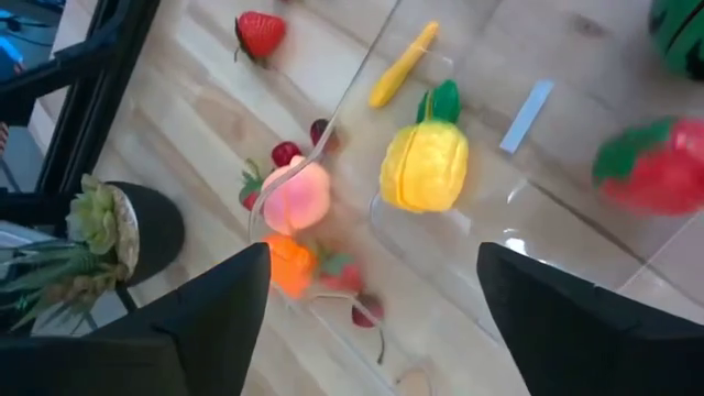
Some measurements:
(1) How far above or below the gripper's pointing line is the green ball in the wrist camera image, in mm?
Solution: 71 up
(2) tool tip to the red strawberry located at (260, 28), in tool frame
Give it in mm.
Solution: 84 left, 81 up, 217 forward
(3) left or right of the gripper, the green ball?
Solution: right
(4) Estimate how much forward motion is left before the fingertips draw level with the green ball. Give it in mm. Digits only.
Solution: 59
